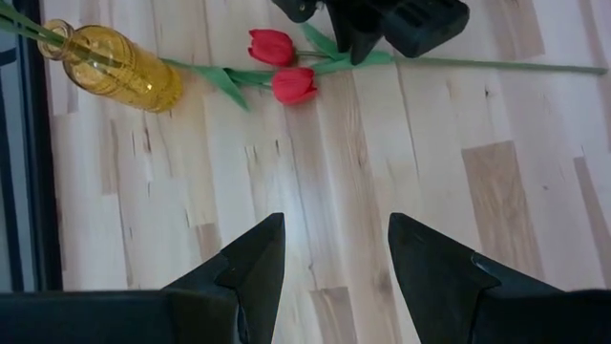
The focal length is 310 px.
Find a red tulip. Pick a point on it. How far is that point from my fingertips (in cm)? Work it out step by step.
Where the fingertips would meet: at (337, 229), depth ≈ 11.0 cm
Red tulip: at (272, 49), depth ≈ 31.9 cm
Forward = object depth - fingertip depth = 31.9 - 11.0 = 20.9 cm
Right of the fingertips ≈ -4.7 cm
Down from the fingertips ≈ -14.9 cm
Distance = √(forward² + right² + down²) = √(20.9² + (-4.7)² + (-14.9)²) = 26.1 cm
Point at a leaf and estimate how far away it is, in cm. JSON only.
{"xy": [323, 43], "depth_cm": 32.4}
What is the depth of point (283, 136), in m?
0.338
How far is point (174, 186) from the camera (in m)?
0.364
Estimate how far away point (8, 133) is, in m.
0.404
